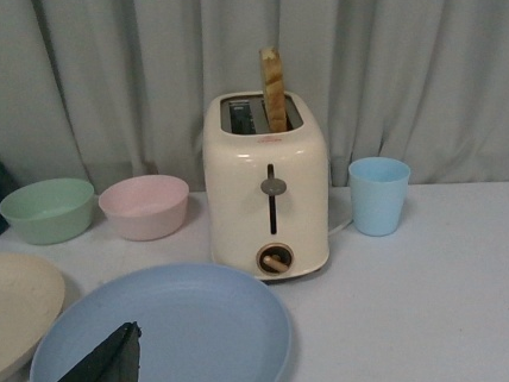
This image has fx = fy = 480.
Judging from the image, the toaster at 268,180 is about 18.7 cm long.
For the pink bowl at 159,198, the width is 11.2 cm.
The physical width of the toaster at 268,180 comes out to 12.5 cm.
